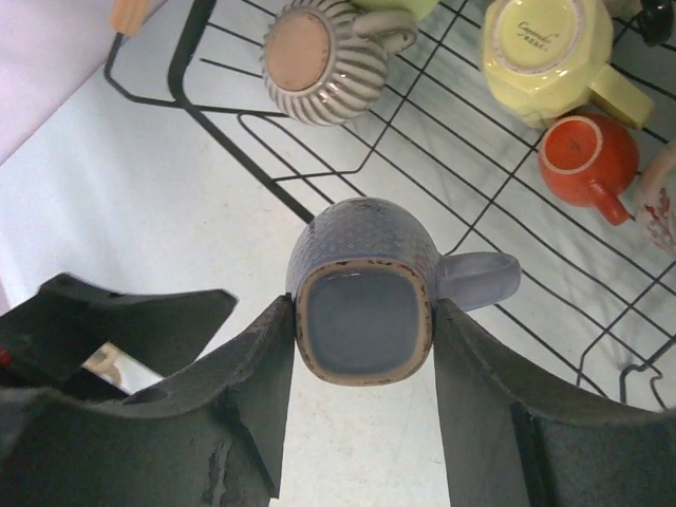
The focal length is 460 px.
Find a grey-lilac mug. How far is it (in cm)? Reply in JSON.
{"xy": [371, 277], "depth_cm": 13.7}
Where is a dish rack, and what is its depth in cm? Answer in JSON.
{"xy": [614, 316], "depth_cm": 36.6}
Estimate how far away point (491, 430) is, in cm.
7.9
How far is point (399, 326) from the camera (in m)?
0.139
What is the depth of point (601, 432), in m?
0.045
